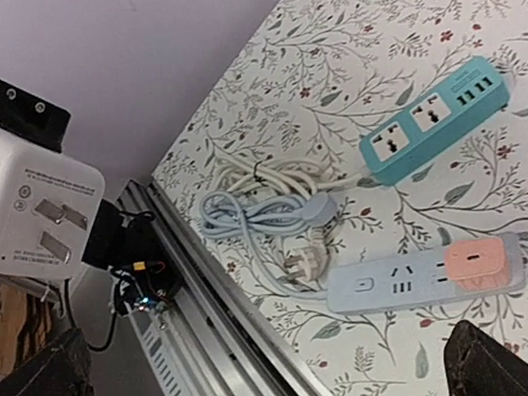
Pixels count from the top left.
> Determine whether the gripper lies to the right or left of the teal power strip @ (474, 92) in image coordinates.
left
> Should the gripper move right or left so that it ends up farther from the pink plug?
left
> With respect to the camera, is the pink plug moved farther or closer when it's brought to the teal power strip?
farther
